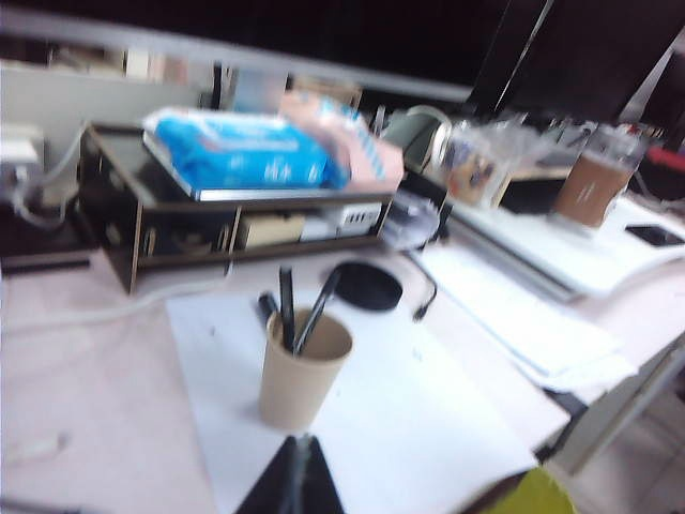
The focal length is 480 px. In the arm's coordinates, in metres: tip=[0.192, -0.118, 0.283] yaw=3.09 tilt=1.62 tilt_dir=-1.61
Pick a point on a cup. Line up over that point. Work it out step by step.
Cup: pixel (303, 369)
Going straight down, the gripper lands: below the picture
Gap right in the picture ~ 0.015 m
Gap up in the picture ~ 0.233 m
Picture right, in the arm's axes = (cos(yaw), sin(yaw)) = (cos(3.09), sin(3.09)) = (-0.999, 0.052)
Picture up, in the arm's axes = (-sin(yaw), cos(yaw)) = (-0.052, -0.999)
Move = gap right * picture right + gap up * picture up = 0.015 * (-0.999, 0.052) + 0.233 * (-0.052, -0.999) = (-0.027, -0.232) m
Goal = tip + move = (0.192, -0.118) + (-0.027, -0.232) = (0.165, -0.350) m
Length of the move = sqrt((-0.027)**2 + (-0.232)**2) = 0.234 m
Lined up before moving (within 0.02 m)? 0.234 >= 0.02, so no
